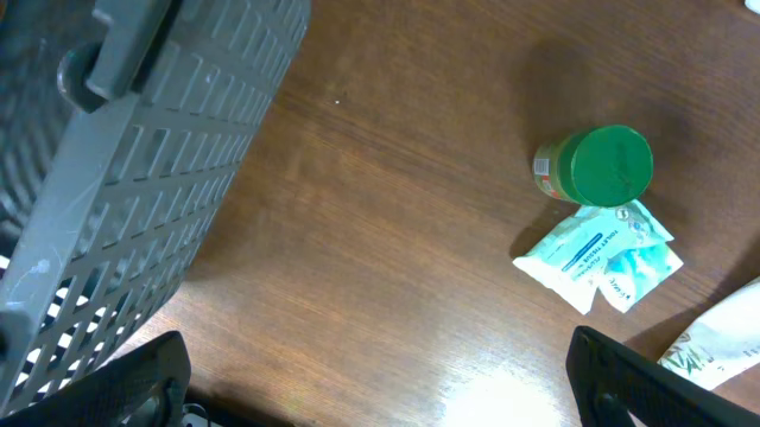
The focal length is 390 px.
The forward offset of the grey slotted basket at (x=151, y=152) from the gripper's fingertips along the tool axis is 10.5 cm.
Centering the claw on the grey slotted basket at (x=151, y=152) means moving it 10.9 cm left and 1.9 cm up.
